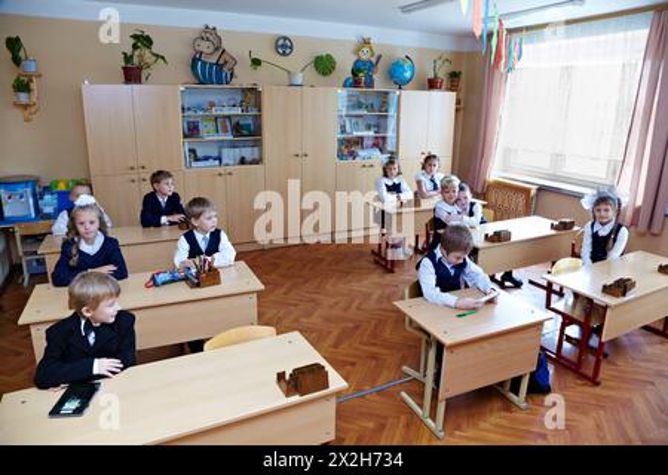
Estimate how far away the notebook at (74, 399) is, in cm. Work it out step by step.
Opposite edges: (49, 416), (99, 383)
Real size ≈ 22.7 cm
Apparent size = √((99 − 49)² + (416 − 383)²) = 60 px
Focal length ≈ 480 px
Distance from the camera = focal length × real size ÷ apparent size = 480 × 22.7 ÷ 60 = 181.6 cm
